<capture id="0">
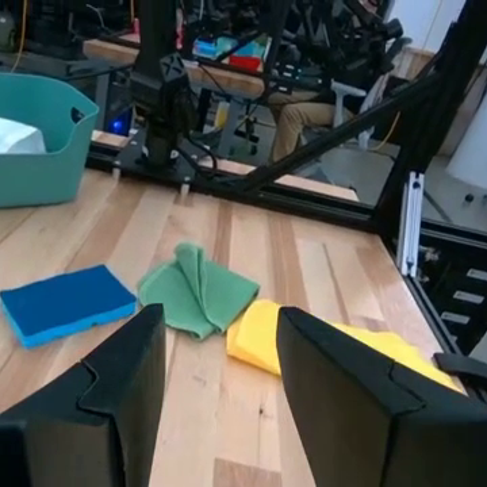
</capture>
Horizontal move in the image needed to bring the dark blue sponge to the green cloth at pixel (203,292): right.
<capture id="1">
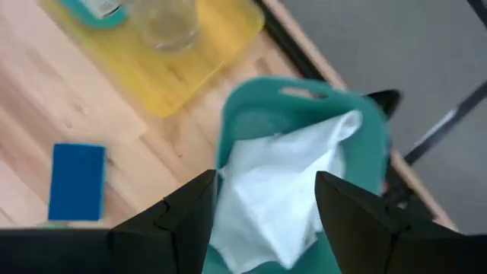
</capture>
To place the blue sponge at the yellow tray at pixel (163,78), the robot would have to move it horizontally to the right in the image.
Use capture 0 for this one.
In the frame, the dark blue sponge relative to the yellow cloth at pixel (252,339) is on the left.
